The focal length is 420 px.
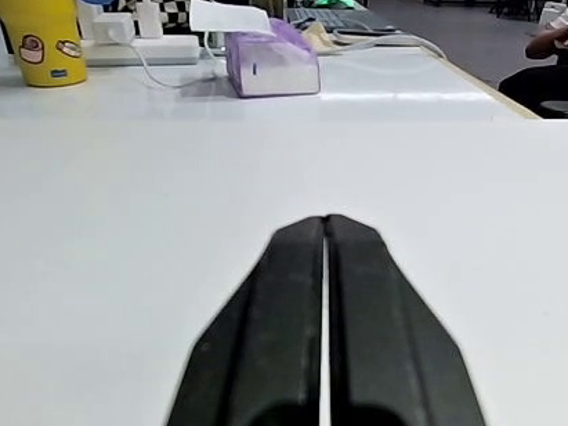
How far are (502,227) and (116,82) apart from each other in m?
0.487

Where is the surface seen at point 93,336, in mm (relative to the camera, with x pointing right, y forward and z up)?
(-78, 180, -51)

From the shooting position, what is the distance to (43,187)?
29.6cm

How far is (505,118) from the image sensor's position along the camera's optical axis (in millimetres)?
423

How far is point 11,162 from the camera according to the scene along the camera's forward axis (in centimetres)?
33.1

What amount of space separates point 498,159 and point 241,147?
21.2 cm

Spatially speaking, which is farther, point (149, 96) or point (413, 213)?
point (149, 96)

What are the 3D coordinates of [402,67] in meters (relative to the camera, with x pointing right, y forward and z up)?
(0.184, 0.635, 0.225)

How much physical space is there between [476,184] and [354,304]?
26.2 cm

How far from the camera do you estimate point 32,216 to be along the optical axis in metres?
0.264

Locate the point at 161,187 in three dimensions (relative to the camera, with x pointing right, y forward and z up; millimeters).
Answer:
(-84, 295, 18)

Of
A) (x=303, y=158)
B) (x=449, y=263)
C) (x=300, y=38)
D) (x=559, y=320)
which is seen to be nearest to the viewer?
(x=559, y=320)

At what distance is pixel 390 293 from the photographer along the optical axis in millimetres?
68

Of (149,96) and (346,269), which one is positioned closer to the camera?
(346,269)

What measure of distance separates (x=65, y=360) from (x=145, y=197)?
0.132m

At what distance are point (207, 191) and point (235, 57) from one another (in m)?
0.253

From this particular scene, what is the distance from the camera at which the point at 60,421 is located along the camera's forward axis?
0.482ft

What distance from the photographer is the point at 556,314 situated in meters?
0.184

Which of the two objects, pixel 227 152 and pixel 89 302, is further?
pixel 227 152

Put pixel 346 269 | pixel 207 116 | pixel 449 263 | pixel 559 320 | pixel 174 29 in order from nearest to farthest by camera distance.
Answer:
pixel 346 269
pixel 559 320
pixel 449 263
pixel 207 116
pixel 174 29

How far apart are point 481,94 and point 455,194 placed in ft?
0.914

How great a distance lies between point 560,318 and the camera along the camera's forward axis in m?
0.181

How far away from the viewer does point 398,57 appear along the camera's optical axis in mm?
697
